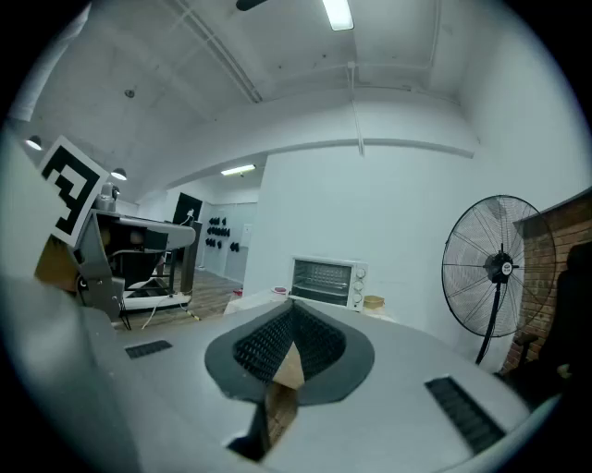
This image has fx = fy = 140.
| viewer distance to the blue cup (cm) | Not visible. |
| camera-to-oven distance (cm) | 91.1 |
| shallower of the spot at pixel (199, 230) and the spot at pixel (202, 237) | spot at pixel (199, 230) |
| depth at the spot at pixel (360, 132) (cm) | 106.5 |
